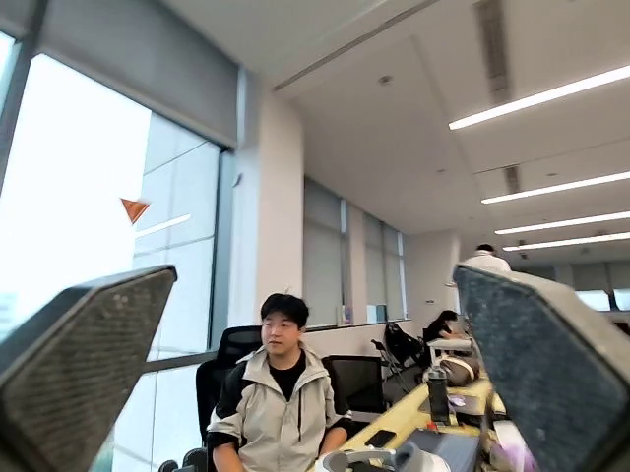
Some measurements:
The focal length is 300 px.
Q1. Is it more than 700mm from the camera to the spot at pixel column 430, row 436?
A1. yes

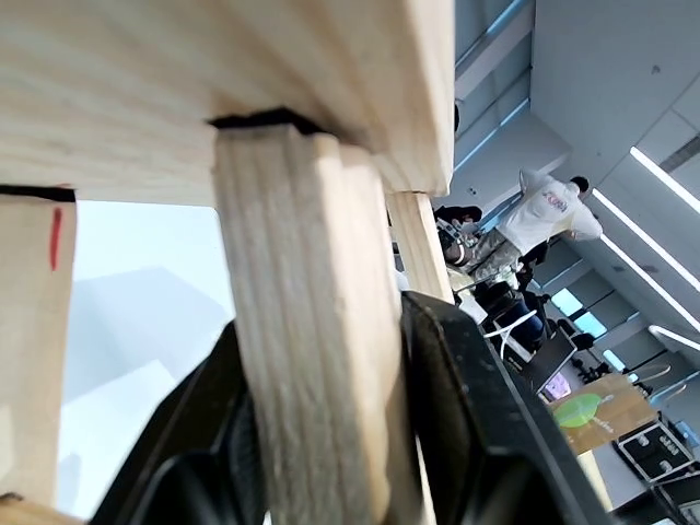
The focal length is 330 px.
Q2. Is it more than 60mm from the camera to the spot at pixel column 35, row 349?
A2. yes

